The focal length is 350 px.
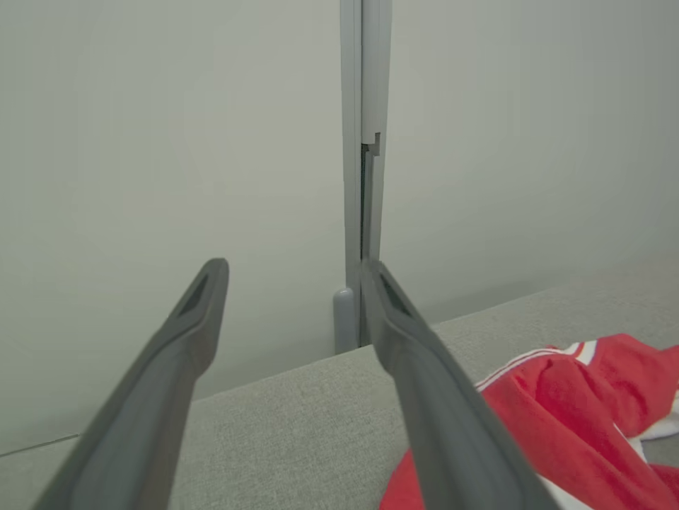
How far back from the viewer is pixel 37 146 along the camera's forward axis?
13.85 inches

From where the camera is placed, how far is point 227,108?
1.340ft

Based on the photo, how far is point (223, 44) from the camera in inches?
14.86

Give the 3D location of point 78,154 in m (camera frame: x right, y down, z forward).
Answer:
(-0.308, -0.119, 0.371)

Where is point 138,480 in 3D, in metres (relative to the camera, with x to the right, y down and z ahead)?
(-0.031, 0.035, 0.050)

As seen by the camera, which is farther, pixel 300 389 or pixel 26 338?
pixel 26 338

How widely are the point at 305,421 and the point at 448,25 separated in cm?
50.1

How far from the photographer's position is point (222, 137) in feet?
1.383

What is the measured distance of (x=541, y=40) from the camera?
513 millimetres

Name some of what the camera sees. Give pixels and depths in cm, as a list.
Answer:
- grey post [365,177]: 52.7 cm

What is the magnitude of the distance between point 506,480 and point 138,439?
58 mm

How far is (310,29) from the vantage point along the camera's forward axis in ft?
1.322

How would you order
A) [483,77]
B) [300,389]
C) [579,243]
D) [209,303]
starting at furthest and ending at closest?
1. [579,243]
2. [483,77]
3. [300,389]
4. [209,303]

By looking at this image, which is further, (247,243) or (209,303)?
(247,243)

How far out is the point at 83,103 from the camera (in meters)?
0.351

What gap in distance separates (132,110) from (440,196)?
460mm

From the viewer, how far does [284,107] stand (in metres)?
0.433

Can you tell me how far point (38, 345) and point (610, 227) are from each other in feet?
3.507
